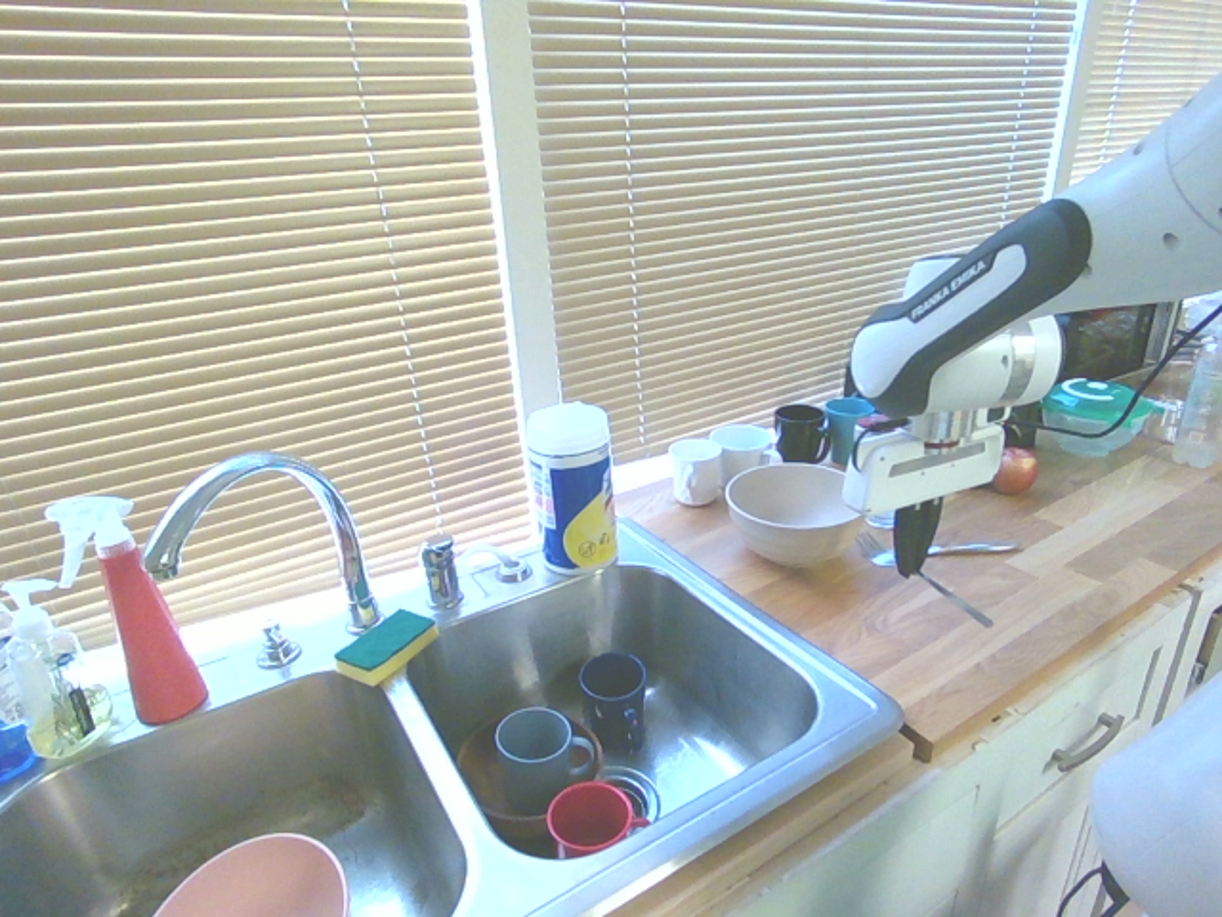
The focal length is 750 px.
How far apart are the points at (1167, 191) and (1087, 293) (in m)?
0.07
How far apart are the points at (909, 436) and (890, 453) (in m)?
0.03
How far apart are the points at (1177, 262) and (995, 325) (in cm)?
11.1
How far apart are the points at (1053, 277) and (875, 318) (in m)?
0.18
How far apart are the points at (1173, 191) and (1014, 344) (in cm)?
21.3
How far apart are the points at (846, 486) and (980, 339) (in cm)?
25.6
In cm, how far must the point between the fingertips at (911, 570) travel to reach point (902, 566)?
1.2
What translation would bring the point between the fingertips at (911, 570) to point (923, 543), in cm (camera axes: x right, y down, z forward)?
0.4, -3.3, -2.3
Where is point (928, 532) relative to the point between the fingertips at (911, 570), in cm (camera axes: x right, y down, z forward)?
0.9, -4.6, -2.5
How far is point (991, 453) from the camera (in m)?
0.83
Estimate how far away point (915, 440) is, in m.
0.77
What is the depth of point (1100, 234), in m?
0.47
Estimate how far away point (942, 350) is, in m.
0.58
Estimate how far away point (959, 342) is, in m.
0.56
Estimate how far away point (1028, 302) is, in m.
0.51
